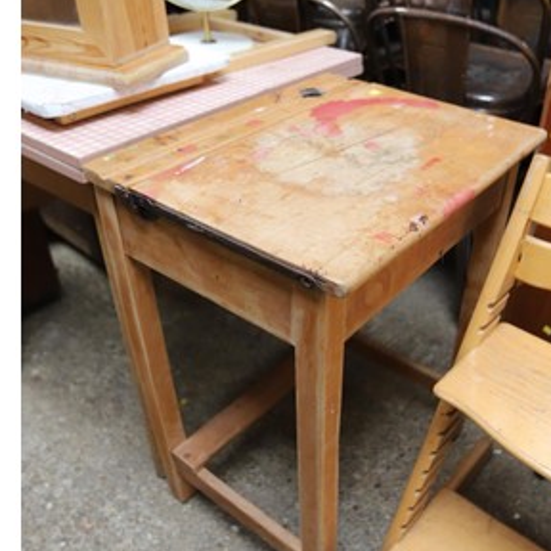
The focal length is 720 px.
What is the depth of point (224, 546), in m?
1.546
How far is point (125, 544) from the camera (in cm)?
154.6
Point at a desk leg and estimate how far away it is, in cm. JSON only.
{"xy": [320, 435], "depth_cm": 111.7}
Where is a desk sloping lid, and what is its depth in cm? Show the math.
Pixel: (320, 175)
Edges: (90, 178), (542, 140)
Apparent span = sqrt((542 - 90)**2 + (178 - 140)**2) = 454 px
Real span ~ 71.3 cm
Distance = focal length * real span / apparent span = 720 * 71.3 / 454 = 113.1 cm
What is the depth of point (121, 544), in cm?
154.6
